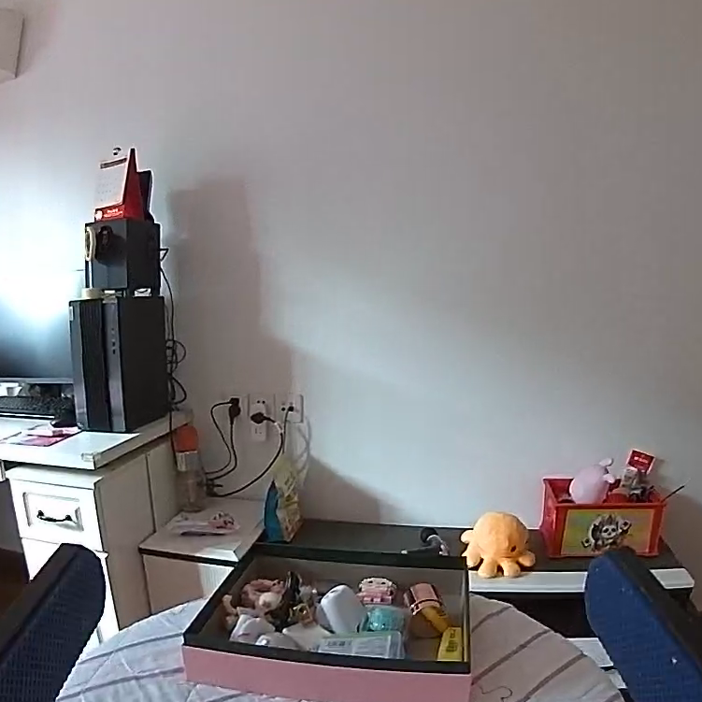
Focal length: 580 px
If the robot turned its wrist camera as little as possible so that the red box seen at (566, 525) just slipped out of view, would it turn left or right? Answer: Left
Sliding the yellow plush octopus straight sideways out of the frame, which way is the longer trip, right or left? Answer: Left
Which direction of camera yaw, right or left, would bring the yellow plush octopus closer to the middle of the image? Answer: Right
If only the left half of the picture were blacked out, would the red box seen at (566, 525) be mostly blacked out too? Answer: No
